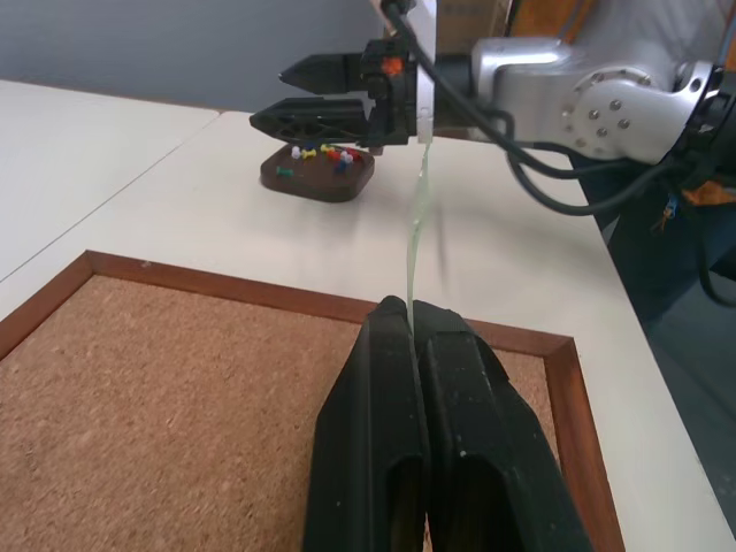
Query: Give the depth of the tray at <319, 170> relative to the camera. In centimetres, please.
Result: 39.8 centimetres
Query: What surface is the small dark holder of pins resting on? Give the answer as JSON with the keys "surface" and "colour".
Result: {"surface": "table", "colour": "white"}
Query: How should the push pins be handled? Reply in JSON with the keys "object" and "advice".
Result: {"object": "push pins", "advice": "Grip each one by its plastic head and keep the sharp point facing away from people and cables."}
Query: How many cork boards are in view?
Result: There is one cork board in view.
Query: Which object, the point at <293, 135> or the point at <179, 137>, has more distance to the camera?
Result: the point at <179, 137>
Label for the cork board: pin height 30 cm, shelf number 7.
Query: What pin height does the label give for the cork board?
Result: The label gives a pin height of 30 cm.
